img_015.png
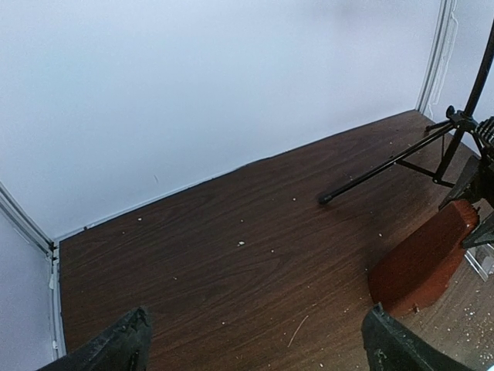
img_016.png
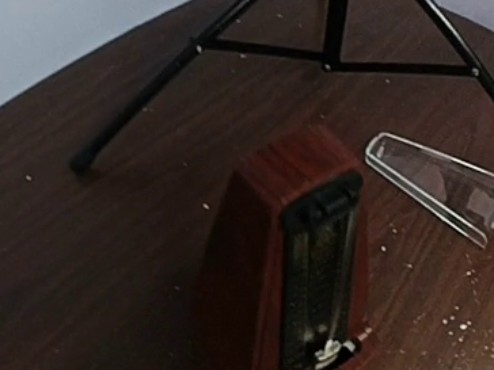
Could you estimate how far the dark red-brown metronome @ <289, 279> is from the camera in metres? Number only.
0.162

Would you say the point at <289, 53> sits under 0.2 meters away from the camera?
No

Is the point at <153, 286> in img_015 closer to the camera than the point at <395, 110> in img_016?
Yes

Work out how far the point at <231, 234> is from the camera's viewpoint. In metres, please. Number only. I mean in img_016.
0.171

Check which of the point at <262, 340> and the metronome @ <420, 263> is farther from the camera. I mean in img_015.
point at <262, 340>

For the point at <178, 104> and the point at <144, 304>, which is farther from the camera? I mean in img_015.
point at <178, 104>

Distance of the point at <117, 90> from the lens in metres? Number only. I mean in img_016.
0.487

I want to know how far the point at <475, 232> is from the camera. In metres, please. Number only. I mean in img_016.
0.362

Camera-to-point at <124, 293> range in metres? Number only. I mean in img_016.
0.331

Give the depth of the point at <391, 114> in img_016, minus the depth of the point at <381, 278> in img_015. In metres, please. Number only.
0.122

